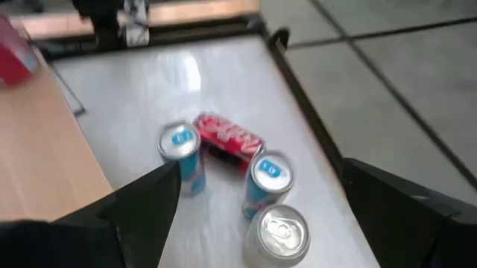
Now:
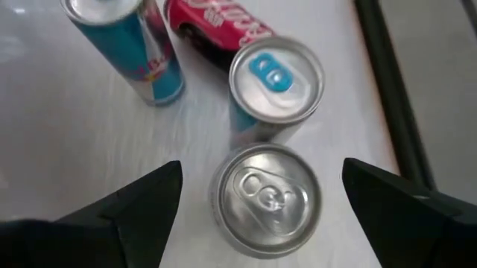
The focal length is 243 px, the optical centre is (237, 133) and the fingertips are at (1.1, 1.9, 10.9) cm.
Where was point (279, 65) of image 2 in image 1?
[273, 163]
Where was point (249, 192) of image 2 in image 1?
[273, 230]
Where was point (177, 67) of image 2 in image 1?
[204, 169]
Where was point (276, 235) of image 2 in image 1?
[292, 249]
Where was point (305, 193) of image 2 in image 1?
[300, 225]
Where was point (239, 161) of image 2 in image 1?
[264, 215]
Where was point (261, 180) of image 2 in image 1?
[277, 223]
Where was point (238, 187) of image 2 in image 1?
[267, 229]
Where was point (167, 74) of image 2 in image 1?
[200, 175]
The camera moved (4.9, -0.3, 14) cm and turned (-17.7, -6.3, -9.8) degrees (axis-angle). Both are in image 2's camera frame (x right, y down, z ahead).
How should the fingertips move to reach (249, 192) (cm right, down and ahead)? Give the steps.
In image 1: (273, 230)
Lens distortion: small
With the camera's turn undone = (273, 230) rotated by (17.7, 6.3, 9.8) degrees = (287, 158)
Disparity in x = 287 - 249 = 38 px
Pixels from centre = 287 - 237 = 50 px
Depth = (focal length × move right - pixels from centre × move ahead) / disparity = (243 × 4.9 - 50 × 14) / 38 = (1190.7 - 700) / 38 = 490.7 / 38 = 12.9 cm
Right of the camera = (x - centre x) × depth / focal length = (249 - 237) × 12.9 / 243 = 0.6 cm
Down from the camera = (y - centre y) × depth / focal length = (192 - 133) × 12.9 / 243 = 3.1 cm
From the fingertips = (right, down, depth) - fingertips = (0.6, 3.1, 12.9) - (1.1, 1.9, 10.9) = (-0.5, 1.2, 2.0) cm
Between the fingers? no
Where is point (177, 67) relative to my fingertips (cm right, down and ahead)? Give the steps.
In image 1: (204, 169)
Lens distortion: small
With the camera's turn undone = (204, 169) rotated by (17.7, 6.3, 9.8) degrees = (232, 90)
Disparity in x = 232 - 177 = 55 px
Pixels from centre = 232 - 237 = -5 px
Depth = (focal length × move right - pixels from centre × move ahead) / disparity = (243 × 4.9 - (-5) × 14) / 55 = (1190.7 - (-70)) / 55 = 1260.7 / 55 = 22.9 cm
Right of the camera = (x - centre x) × depth / focal length = (177 - 237) × 22.9 / 243 = -5.7 cm
Down from the camera = (y - centre y) × depth / focal length = (67 - 133) × 22.9 / 243 = -6.2 cm
From the fingertips = (right, down, depth) - fingertips = (-5.7, -6.2, 22.9) - (1.1, 1.9, 10.9) = (-6.8, -8.1, 12.0) cm
Between the fingers? no
